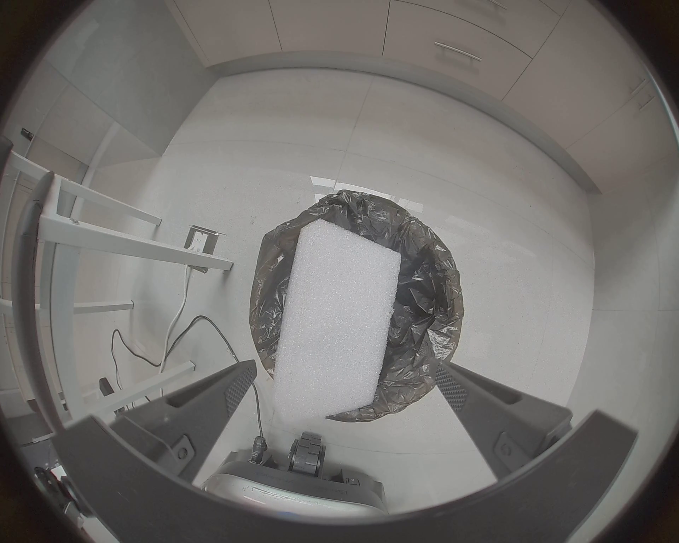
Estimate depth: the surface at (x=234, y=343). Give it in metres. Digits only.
0.421

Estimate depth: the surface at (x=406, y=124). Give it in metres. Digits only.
0.468

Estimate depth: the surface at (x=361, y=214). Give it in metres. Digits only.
0.178

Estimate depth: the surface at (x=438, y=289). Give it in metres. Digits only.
0.198

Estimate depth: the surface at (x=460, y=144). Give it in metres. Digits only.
0.458

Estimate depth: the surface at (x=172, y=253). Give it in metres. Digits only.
0.246

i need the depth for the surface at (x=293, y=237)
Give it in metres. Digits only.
0.185

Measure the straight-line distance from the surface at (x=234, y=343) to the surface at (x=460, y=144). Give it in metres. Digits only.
0.910

